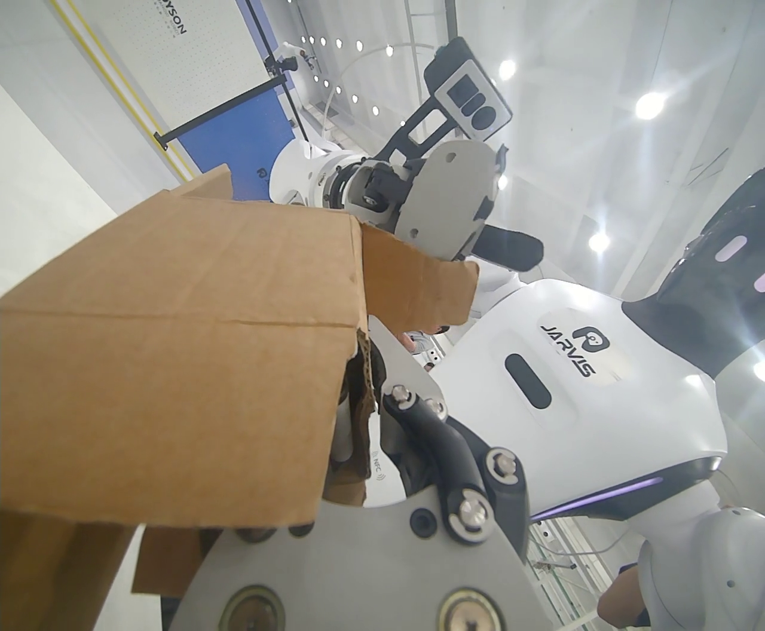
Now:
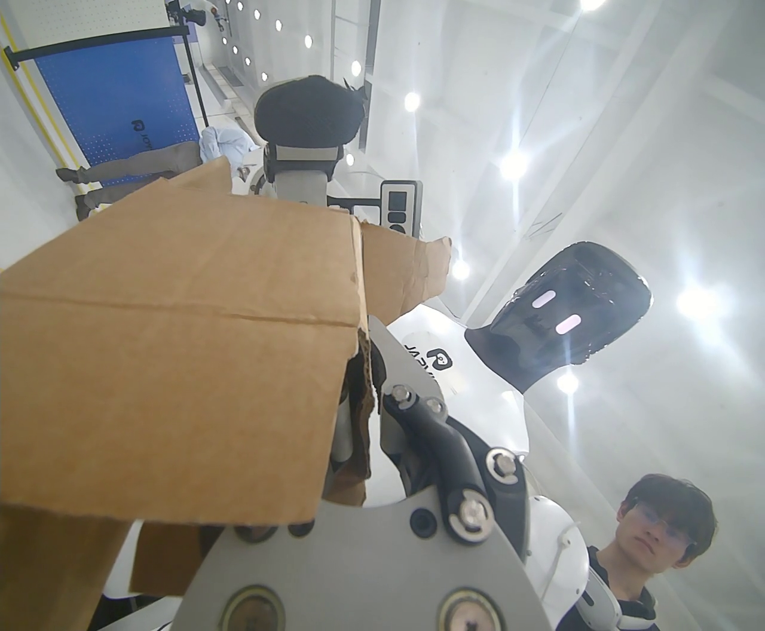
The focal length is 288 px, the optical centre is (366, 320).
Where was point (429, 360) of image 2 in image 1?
[576, 341]
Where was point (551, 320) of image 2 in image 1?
[744, 277]
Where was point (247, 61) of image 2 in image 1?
[338, 89]
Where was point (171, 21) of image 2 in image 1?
[270, 75]
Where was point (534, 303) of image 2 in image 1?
[718, 256]
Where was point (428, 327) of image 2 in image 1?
[571, 303]
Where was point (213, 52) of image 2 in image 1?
[308, 92]
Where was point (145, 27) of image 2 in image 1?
[251, 87]
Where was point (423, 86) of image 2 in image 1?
[517, 50]
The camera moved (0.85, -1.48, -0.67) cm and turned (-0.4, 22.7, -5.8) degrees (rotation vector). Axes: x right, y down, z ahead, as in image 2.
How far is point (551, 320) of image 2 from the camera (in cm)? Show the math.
Same point in image 1: (744, 277)
Lens distortion: too large to triangulate
Depth by eye ≈ 42.7 cm
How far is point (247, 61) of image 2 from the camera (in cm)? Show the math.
Same point in image 1: (338, 89)
Lens distortion: too large to triangulate
Depth by eye ≈ 560.1 cm
